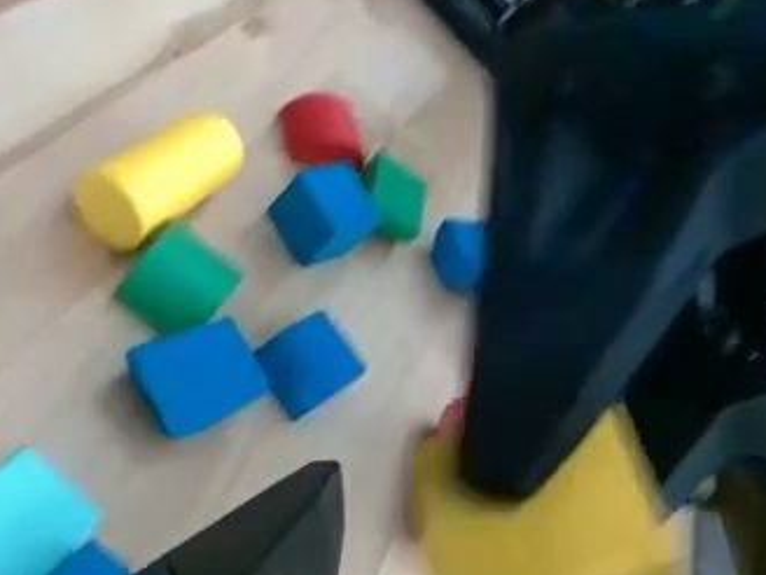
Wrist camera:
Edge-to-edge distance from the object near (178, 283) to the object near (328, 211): 49 millimetres
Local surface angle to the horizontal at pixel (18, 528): 1°
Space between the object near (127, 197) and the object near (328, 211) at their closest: 25 millimetres
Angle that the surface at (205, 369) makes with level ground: 4°
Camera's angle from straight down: 49°
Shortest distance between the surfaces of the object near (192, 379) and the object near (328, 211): 67 millimetres
